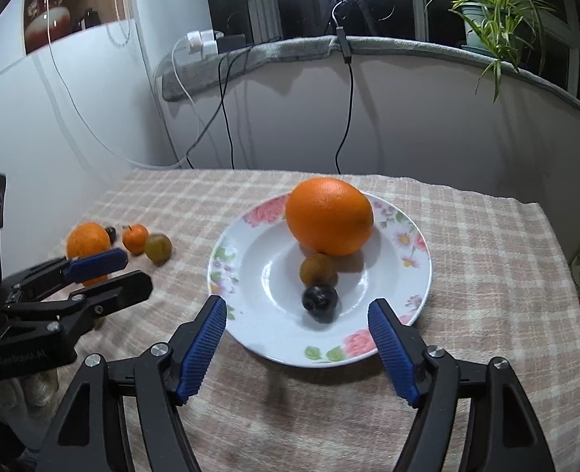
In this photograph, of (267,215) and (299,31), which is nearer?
(267,215)

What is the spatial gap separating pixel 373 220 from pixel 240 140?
437 millimetres

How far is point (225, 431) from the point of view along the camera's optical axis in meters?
0.123

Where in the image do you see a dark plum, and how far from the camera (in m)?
[320, 298], 0.169 m

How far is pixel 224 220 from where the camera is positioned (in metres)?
0.294

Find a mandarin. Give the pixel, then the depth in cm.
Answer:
(135, 239), 25.8 cm

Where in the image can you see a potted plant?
(489, 20)

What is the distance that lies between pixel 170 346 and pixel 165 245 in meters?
0.202

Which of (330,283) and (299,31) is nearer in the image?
(330,283)

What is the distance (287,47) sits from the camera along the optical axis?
342 mm

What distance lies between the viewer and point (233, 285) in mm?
190

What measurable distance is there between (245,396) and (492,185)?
0.542 metres

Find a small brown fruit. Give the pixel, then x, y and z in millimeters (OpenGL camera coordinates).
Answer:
[316, 270], at (21, -26, -187)

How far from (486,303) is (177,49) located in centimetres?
81.0

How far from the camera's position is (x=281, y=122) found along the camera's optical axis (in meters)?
0.467

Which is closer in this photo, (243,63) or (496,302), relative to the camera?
(496,302)

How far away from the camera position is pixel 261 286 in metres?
0.205

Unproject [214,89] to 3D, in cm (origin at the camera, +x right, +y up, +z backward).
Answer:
(-16.7, 32.2, -45.4)

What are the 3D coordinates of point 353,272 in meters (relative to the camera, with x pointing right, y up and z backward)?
(0.054, -0.031, -0.205)

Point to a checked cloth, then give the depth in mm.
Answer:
(472,265), 190 mm

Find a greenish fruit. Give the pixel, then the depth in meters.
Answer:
(157, 248), 0.242 meters

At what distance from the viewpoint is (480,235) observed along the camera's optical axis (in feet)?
0.703

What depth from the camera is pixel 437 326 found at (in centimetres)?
15.7
